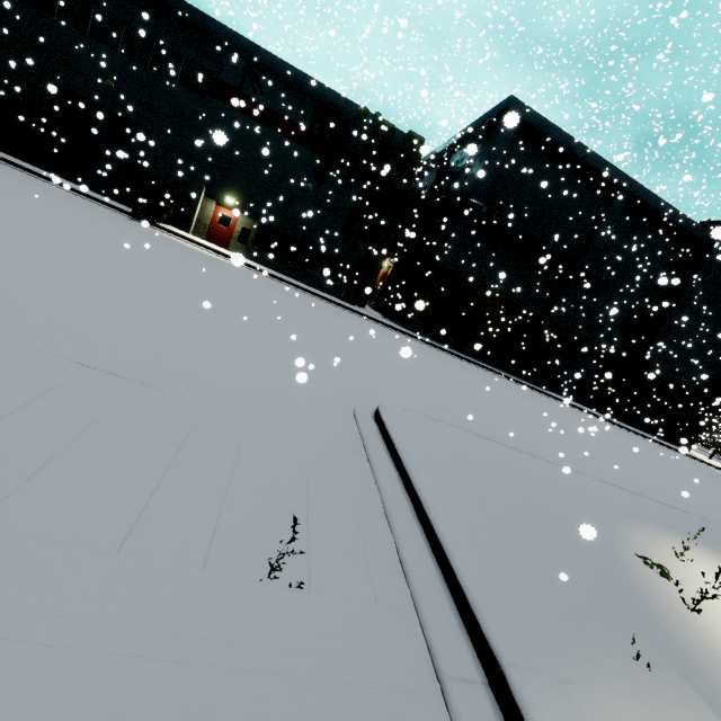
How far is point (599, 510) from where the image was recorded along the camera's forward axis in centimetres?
683

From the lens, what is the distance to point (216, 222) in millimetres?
22125

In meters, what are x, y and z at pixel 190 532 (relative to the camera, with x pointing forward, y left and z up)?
(2.85, 1.34, -1.36)

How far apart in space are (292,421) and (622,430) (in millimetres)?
30814

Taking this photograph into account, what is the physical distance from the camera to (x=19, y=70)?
61.0 feet

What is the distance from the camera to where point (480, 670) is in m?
2.73

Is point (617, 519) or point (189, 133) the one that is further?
point (189, 133)

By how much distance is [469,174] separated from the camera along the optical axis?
26.7 meters

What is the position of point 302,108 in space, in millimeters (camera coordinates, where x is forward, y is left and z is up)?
(21047, 3387, 14700)

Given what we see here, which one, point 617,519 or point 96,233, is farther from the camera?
point 96,233

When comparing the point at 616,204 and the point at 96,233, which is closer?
the point at 96,233

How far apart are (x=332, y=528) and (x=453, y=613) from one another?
129cm

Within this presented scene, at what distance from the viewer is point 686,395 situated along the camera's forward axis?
3250 centimetres

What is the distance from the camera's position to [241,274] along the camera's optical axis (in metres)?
17.5

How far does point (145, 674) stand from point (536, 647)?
2846 mm

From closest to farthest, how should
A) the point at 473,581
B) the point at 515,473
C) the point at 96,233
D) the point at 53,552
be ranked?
the point at 53,552, the point at 473,581, the point at 515,473, the point at 96,233

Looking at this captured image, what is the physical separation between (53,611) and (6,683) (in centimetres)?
36

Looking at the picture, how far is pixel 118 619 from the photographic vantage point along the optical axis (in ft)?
6.95

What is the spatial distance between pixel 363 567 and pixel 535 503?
3.76m

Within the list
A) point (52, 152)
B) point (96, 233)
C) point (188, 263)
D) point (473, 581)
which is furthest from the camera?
point (52, 152)

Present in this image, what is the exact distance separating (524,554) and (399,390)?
5.95 metres

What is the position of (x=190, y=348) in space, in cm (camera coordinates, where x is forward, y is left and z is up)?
(630, 296, 21)

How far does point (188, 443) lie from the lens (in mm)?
3861
